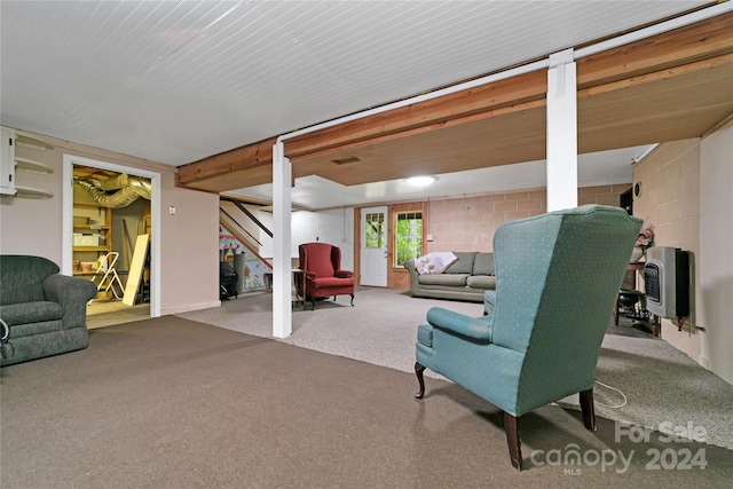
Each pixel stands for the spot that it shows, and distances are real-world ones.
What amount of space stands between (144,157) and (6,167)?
4.28 ft

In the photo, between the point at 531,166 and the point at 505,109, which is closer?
the point at 505,109

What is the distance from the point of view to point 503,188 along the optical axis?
5938mm

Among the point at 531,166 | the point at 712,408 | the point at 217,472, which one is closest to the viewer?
the point at 217,472

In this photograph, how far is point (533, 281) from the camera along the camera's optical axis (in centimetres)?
116

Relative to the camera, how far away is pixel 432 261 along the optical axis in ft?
20.4

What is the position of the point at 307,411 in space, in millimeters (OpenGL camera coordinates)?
(-338, -957, -1640)

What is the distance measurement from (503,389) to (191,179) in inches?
182

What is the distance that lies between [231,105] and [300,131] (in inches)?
27.4

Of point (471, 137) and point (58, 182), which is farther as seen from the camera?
point (58, 182)

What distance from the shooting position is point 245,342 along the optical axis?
9.60 ft

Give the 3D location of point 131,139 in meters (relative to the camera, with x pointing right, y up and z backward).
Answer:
(-2.74, 1.23, -3.33)

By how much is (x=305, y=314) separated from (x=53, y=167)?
3446mm

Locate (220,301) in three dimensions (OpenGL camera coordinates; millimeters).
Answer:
(-2610, -1023, -5117)

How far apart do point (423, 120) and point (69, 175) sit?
4.15 m

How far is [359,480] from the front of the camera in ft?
3.76

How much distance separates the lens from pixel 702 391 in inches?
74.1

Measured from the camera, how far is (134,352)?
264 centimetres

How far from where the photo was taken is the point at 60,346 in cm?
255

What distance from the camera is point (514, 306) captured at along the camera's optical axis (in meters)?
1.22

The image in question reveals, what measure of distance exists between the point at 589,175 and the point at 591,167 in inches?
24.7

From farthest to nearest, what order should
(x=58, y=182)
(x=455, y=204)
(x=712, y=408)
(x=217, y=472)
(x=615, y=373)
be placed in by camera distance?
(x=455, y=204)
(x=58, y=182)
(x=615, y=373)
(x=712, y=408)
(x=217, y=472)
